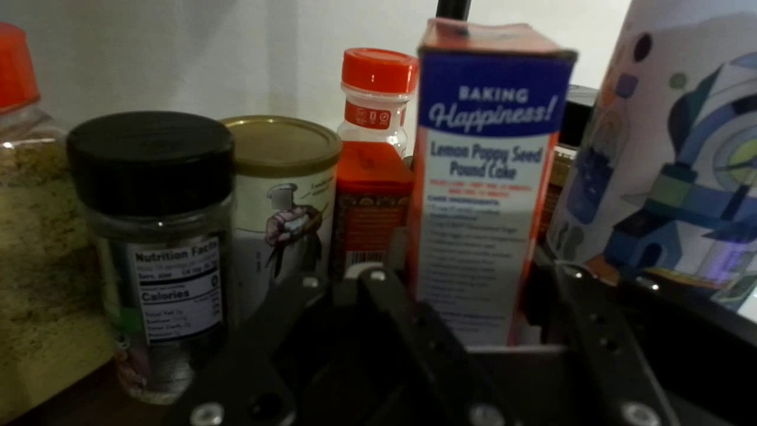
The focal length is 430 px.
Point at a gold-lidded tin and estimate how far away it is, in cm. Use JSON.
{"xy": [284, 196], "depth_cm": 19.9}
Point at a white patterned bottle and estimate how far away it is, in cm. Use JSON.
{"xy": [668, 154], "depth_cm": 13.7}
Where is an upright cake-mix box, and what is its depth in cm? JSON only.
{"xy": [488, 184], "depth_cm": 11.7}
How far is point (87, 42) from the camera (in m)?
0.319
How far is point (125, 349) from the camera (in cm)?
17.7
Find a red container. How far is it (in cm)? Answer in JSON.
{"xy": [372, 219], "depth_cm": 25.1}
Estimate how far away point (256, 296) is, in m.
0.224
